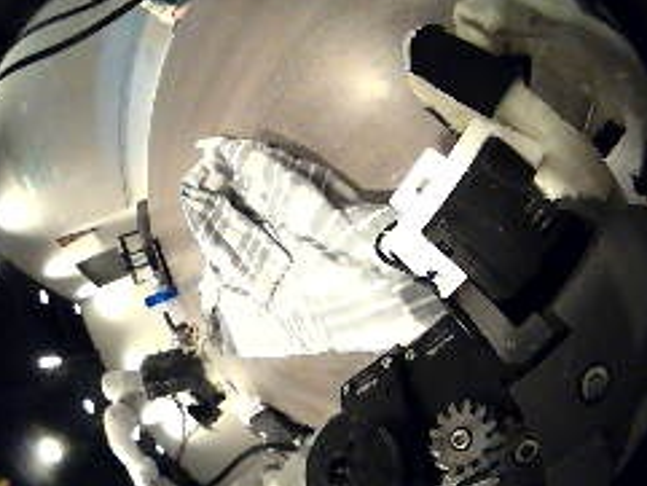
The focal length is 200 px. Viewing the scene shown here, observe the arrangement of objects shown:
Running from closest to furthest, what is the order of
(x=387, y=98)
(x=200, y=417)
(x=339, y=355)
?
(x=387, y=98)
(x=339, y=355)
(x=200, y=417)

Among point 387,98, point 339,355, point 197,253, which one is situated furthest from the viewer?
point 197,253

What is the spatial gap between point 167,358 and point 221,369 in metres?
0.866

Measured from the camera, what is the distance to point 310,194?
150 mm

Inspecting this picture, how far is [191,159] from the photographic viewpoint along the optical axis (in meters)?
0.366

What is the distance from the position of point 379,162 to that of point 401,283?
0.092 m

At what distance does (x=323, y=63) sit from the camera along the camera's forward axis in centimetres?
14.4

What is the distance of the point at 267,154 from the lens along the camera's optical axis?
16.7 centimetres

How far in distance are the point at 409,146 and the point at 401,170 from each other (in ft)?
0.061

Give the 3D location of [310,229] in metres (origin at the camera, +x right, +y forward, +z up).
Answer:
(-0.012, 0.176, 0.012)

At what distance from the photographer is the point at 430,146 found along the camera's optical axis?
0.122 metres

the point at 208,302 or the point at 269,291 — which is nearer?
the point at 269,291

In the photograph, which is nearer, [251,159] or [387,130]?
[387,130]

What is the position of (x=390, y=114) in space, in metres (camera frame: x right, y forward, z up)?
(0.050, 0.131, 0.095)

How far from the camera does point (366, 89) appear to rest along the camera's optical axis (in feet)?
0.438

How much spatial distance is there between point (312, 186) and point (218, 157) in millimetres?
125

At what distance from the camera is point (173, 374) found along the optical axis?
33.0 cm

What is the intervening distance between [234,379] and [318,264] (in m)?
1.088

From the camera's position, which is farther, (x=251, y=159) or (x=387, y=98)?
(x=251, y=159)

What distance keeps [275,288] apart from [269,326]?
0.337 feet

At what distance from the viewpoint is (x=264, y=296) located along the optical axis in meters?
0.278

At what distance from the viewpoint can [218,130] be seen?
272 millimetres

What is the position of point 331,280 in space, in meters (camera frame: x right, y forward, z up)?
(0.007, 0.173, -0.032)
